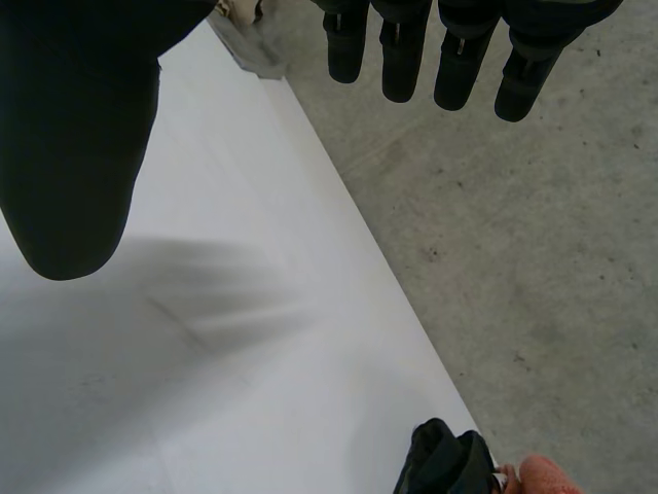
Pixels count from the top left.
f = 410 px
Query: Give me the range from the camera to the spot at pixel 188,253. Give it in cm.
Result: 25.6cm.
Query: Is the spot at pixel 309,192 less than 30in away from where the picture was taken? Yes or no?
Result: Yes.
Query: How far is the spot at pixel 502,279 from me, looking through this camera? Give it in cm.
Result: 61.9cm.
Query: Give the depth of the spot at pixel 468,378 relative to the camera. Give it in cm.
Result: 63.2cm.
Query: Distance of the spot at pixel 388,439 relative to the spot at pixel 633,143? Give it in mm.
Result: 528mm.
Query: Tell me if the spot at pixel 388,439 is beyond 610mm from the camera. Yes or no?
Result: No.
